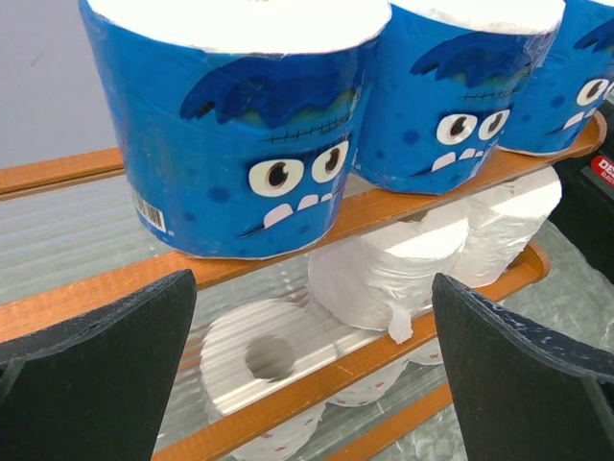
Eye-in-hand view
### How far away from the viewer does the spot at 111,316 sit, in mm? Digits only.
101

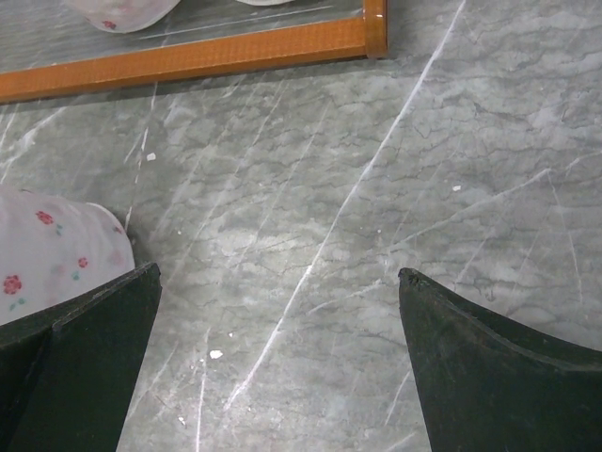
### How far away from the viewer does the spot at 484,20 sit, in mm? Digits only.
237

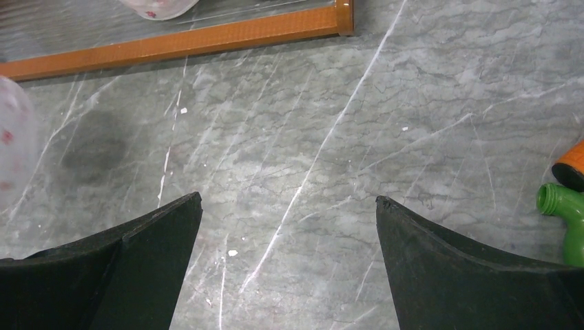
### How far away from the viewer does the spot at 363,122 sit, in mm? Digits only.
237

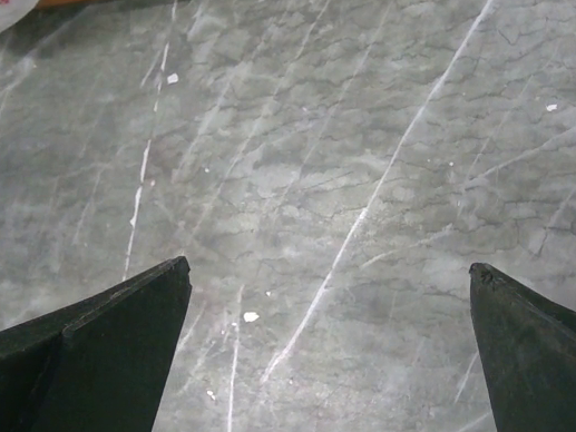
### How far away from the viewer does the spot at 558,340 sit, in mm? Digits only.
80

